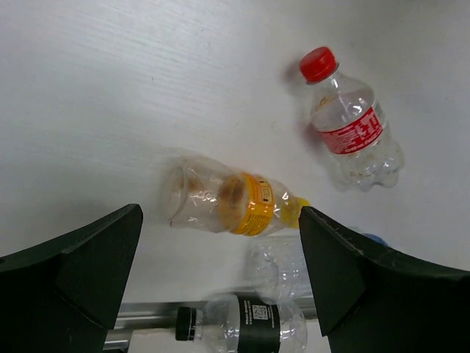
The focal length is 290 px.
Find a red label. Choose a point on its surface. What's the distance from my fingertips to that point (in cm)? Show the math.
Where the fingertips would meet: pixel (219, 211), depth ≈ 14.9 cm
Red label: pixel (353, 137), depth ≈ 26.6 cm
Ahead = object depth - fingertip depth = 26.6 - 14.9 = 11.7 cm
Right of the fingertips ≈ 12.1 cm
Down from the fingertips ≈ -5.5 cm
Distance = √(ahead² + right² + down²) = √(11.7² + 12.1² + (-5.5)²) = 17.7 cm
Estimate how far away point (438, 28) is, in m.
0.34
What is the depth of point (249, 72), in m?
0.26
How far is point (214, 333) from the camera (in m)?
0.28
